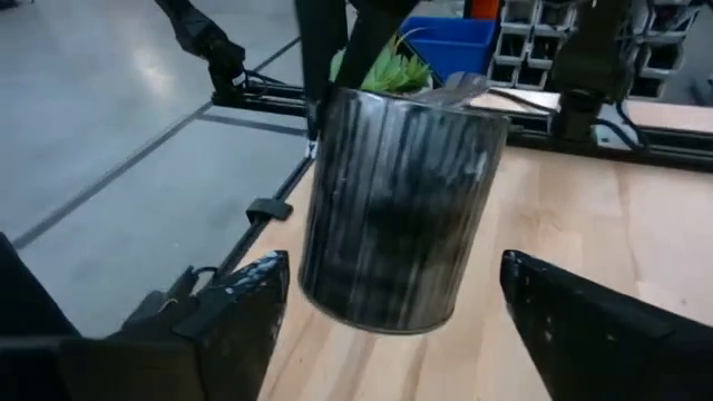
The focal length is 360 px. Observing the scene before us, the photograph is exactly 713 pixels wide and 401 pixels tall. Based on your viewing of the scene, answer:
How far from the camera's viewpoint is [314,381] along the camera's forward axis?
0.323 metres

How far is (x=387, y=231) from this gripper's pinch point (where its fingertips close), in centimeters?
1.4

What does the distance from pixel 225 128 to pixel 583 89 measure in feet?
7.603

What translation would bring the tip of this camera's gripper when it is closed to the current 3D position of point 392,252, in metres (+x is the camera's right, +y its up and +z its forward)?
(0.001, 0.002, 0.012)

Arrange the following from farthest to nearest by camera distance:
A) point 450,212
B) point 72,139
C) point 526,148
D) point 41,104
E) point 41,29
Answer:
point 41,29, point 41,104, point 72,139, point 526,148, point 450,212

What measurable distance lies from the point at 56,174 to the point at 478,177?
9.075ft

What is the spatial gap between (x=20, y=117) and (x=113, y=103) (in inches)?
26.25

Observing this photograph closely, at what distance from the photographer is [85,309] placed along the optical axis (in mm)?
1453

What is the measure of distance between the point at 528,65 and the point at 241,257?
7.032 ft

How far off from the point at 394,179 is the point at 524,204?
40.0 cm

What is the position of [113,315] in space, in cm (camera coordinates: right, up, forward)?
(-97.7, -44.5, 141.8)

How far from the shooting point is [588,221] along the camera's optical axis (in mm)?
431

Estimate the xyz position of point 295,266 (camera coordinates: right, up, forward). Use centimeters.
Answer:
(-7.3, -7.3, 42.1)

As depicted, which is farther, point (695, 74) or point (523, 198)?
point (695, 74)

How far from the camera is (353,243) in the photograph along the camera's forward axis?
0.122 metres

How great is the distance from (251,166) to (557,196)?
1860mm

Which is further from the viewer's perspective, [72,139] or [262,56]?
[262,56]

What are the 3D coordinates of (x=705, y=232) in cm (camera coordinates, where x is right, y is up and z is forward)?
(39.7, -3.2, 40.6)

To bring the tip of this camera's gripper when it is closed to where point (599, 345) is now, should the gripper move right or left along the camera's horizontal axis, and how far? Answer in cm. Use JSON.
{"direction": "right", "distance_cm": 3.4}

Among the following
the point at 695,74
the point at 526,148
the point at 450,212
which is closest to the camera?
the point at 450,212

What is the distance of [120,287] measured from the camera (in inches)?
59.70

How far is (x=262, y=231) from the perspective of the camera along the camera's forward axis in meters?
0.463

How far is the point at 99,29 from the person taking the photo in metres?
4.023

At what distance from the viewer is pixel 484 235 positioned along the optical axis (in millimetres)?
429

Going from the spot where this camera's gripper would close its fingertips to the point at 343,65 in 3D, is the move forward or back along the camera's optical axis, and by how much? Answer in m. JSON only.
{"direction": "forward", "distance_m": 0.020}

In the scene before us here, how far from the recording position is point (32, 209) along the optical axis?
6.331 ft
